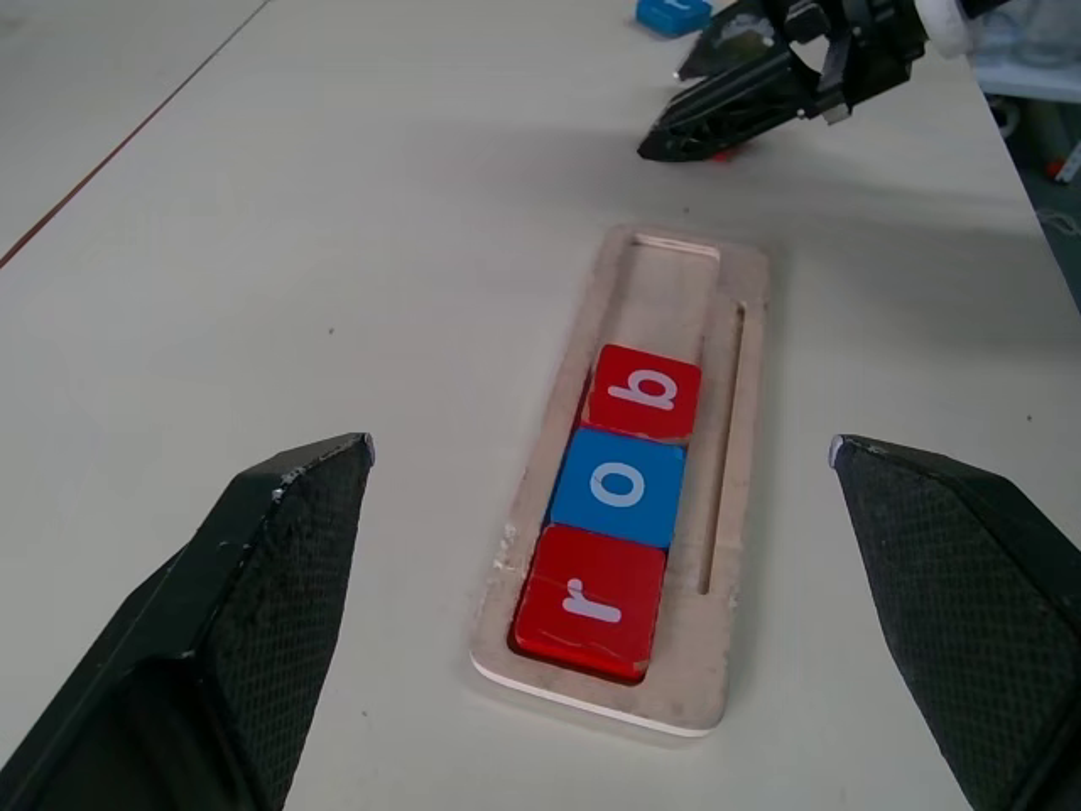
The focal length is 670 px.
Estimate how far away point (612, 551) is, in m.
0.164
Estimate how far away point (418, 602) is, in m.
0.160
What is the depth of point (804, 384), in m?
0.206
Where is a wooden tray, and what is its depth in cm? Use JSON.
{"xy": [738, 509], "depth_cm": 17.7}
